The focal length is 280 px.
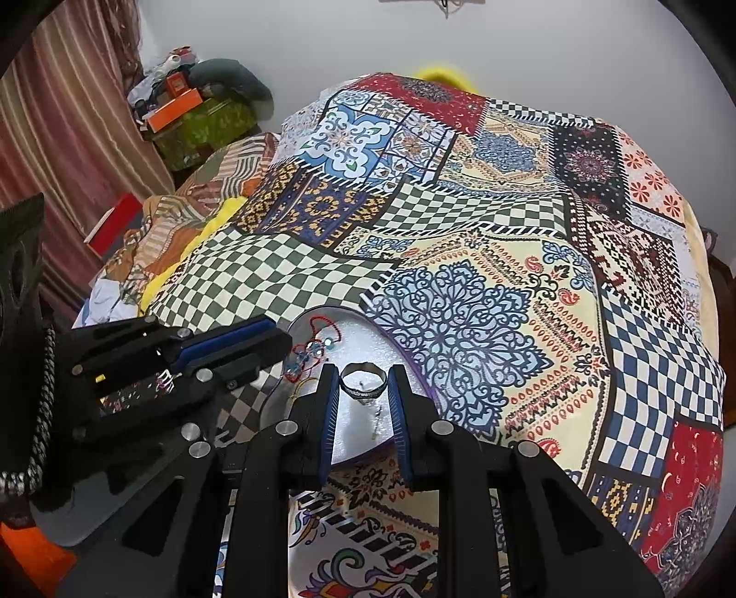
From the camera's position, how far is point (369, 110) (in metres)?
0.368

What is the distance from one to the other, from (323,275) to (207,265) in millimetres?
136

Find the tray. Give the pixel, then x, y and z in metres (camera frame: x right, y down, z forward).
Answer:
(395, 354), at (0.020, 0.028, 0.156)

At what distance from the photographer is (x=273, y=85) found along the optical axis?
1115mm

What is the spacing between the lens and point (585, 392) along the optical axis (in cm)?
11.2

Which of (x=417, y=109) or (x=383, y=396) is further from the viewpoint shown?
(x=417, y=109)

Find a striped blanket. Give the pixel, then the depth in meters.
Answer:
(183, 215), 0.705 meters

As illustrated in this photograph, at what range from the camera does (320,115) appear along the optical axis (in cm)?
38.8

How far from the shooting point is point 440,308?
0.608 feet

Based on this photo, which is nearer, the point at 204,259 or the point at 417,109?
the point at 204,259

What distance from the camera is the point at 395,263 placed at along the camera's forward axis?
237 millimetres

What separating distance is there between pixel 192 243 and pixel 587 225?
52.9 cm

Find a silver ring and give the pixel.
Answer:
(361, 386)

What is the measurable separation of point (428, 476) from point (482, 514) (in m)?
0.021

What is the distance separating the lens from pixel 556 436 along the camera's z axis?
0.107 meters

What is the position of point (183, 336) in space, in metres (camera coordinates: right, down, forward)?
(-0.084, 0.015, 0.118)

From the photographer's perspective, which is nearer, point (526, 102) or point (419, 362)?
point (419, 362)

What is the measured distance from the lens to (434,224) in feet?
0.916

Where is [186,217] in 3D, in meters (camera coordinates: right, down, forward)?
(-0.512, -0.257, 0.709)

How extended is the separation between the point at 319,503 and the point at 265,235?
26.9 cm
